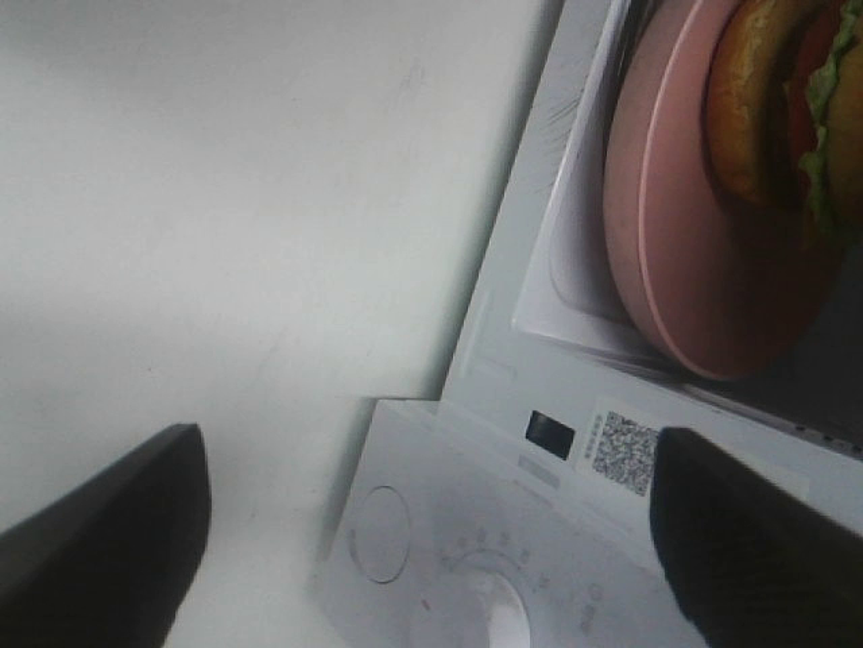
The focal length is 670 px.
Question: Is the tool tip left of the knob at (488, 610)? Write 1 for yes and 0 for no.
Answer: 1

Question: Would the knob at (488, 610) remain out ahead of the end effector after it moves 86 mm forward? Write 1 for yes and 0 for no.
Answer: 0

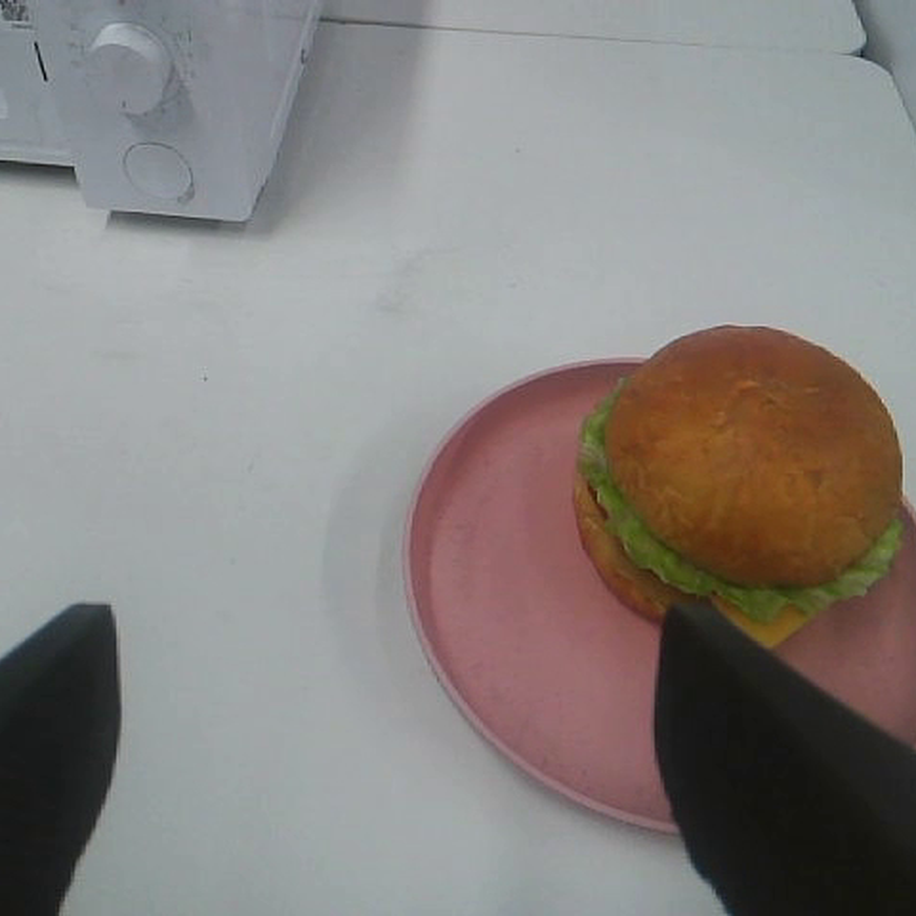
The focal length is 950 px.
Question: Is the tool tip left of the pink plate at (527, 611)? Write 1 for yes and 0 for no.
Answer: 1

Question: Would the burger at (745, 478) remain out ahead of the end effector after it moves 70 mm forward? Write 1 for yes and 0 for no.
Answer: 1

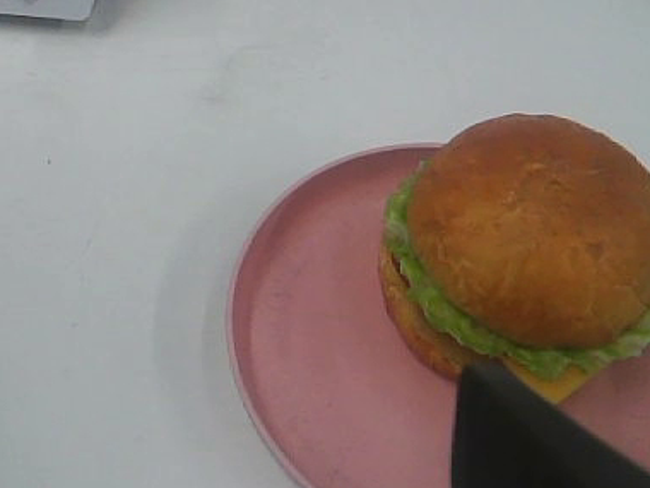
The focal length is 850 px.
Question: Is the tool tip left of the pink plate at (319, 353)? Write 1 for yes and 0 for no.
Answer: 1

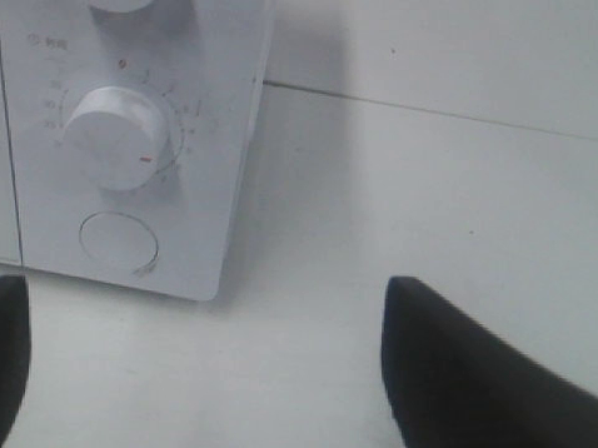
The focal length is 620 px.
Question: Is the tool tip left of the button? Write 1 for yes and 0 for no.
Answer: 0

